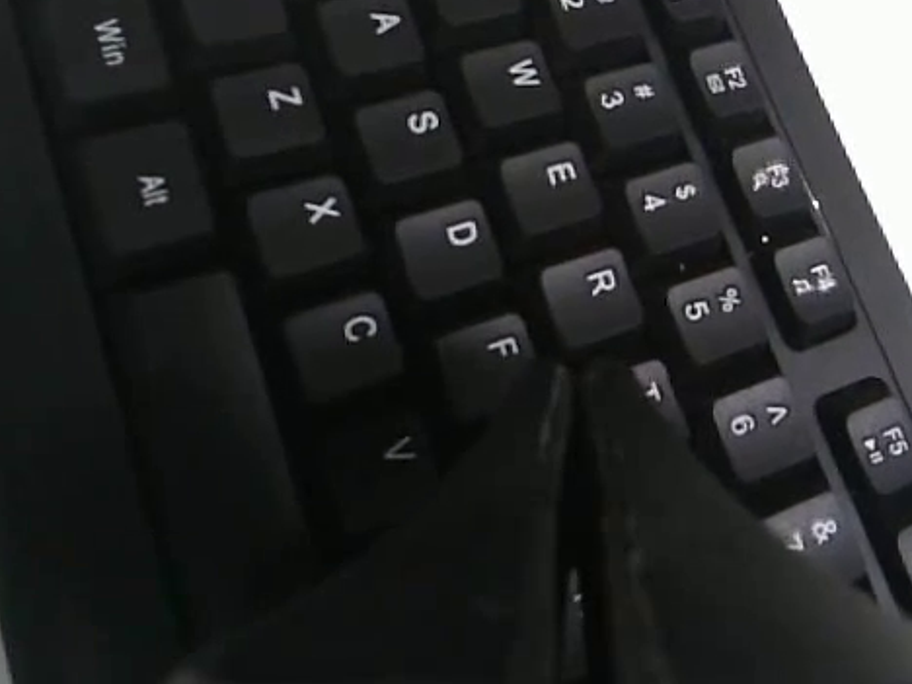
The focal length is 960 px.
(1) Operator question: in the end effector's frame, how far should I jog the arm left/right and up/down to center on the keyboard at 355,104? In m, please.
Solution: 0.033 metres left and 0.036 metres up
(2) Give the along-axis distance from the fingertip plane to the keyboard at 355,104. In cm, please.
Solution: Approx. 4.8 centimetres
